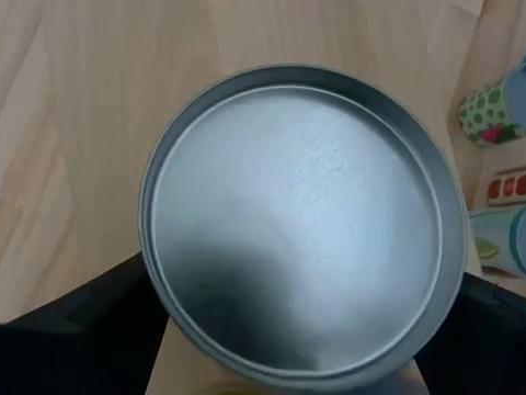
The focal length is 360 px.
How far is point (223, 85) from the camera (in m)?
0.085
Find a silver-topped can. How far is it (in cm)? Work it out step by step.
Pixel: (301, 224)
Opposite edges: (153, 153), (452, 303)
Size in the image = √((452 - 153)² + (303 - 153)²) = 335 px
Real size ≈ 7.3 cm
Distance = focal length · real size / size in the image = 360 · 7.3 / 335 = 7.8 cm
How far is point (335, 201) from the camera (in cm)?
8.2
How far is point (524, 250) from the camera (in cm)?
26.9
